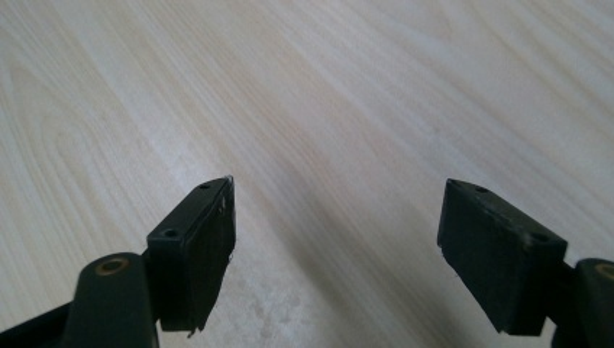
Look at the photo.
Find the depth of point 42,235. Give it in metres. 0.148 metres.
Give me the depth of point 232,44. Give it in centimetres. 14.9 centimetres.
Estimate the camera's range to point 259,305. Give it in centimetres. 12.6 centimetres.
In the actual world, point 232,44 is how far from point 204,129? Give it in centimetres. 4.3 centimetres.
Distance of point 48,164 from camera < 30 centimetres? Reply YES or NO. YES.
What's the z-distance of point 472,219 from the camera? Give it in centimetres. 8.0 centimetres.
